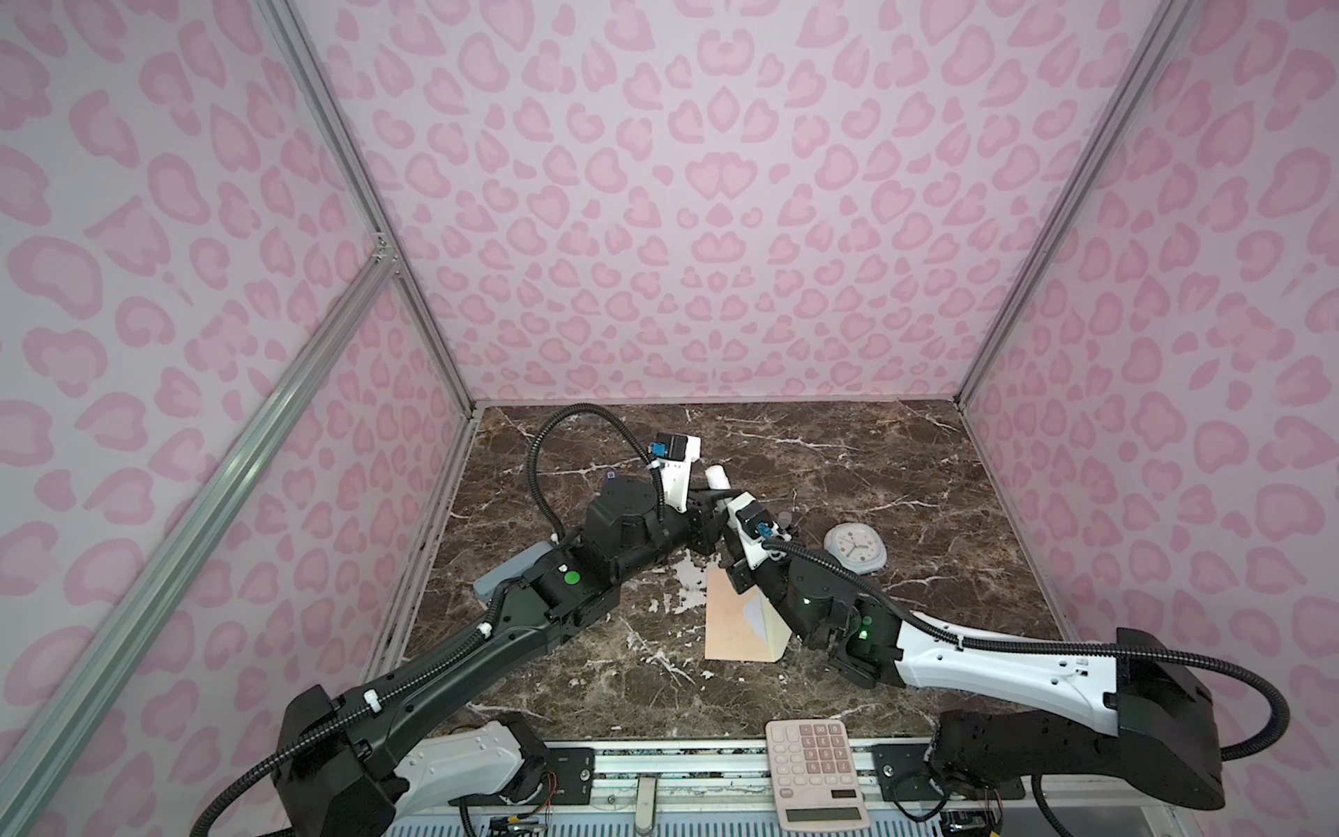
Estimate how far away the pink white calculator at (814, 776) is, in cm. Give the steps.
Actual size ≈ 12.4 cm
Edges: (770, 782), (857, 771)
Size in the image = √((857 − 770)² + (782 − 771)²) = 88 px
Focal length ≈ 520 px
Distance from the camera = focal length × actual size / size in the image = 520 × 12.4 / 88 = 73.3 cm
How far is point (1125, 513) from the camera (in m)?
0.83
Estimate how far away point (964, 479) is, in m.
1.09
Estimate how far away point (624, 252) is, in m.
0.99
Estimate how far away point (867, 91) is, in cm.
79.5
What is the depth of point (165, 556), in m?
0.54
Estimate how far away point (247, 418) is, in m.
0.67
